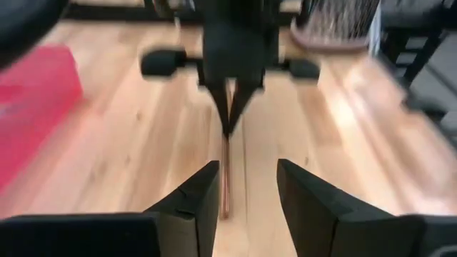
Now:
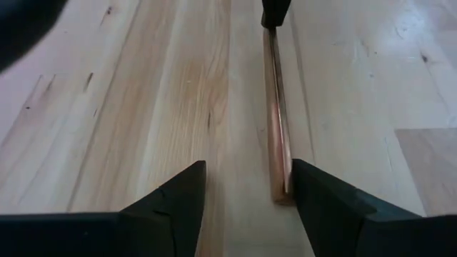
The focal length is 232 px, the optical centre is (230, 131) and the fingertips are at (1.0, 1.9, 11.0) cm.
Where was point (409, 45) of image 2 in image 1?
[301, 151]
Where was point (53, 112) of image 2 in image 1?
[107, 179]
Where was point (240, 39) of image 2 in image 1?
[214, 141]
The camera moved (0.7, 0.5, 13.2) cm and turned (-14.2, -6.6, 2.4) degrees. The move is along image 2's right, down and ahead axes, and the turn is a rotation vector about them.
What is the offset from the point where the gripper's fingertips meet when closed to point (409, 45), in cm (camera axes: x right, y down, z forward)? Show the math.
In image 1: (301, 151)
Lens distortion: small
Without the rotation = (301, 151) rotated by (14.2, 6.6, -2.4) degrees = (332, 89)
Disparity in x = 332 - 409 = -77 px
Pixels from centre = 332 - 230 = 102 px
Depth = (focal length * move right - pixels from centre * move ahead) / disparity = (232 * 0.7 - 102 * 13.2) / (-77) = (162.4 - 1346.4) / (-77) = -1184 / (-77) = 15.4 cm
Right of the camera ~ 12.1 cm
Down from the camera ~ -5.8 cm
Offset = (right, down, depth) - fingertips = (12.1, -5.8, 15.4) - (1.0, 1.9, 11.0) = (11.1, -7.7, 4.4) cm
Between the fingers? no
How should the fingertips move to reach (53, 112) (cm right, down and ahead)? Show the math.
In image 1: (107, 179)
Lens distortion: small
Without the rotation = (107, 179) rotated by (14.2, 6.6, -2.4) degrees = (142, 124)
Disparity in x = 142 - 53 = 89 px
Pixels from centre = 142 - 230 = -88 px
Depth = (focal length * move right - pixels from centre * move ahead) / disparity = (232 * 0.7 - (-88) * 13.2) / 89 = (162.4 - (-1161.6)) / 89 = 1324 / 89 = 14.9 cm
Right of the camera = (x - centre x) * depth / focal length = (53 - 230) * 14.9 / 232 = -11.4 cm
Down from the camera = (y - centre y) * depth / focal length = (112 - 131) * 14.9 / 232 = -1.2 cm
Offset = (right, down, depth) - fingertips = (-11.4, -1.2, 14.9) - (1.0, 1.9, 11.0) = (-12.4, -3.1, 3.9) cm
Between the fingers? no
